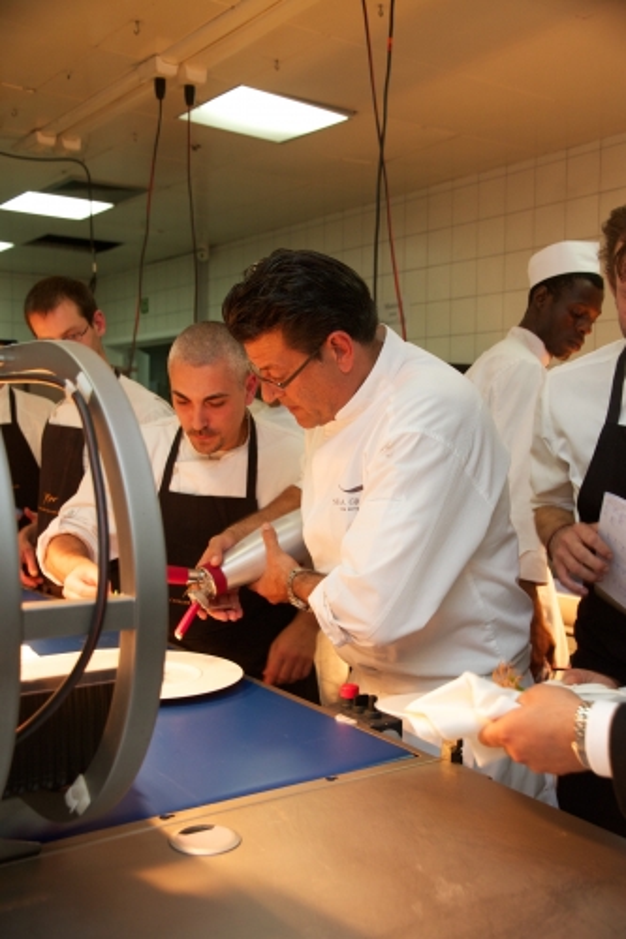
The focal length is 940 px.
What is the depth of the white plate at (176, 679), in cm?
156.6
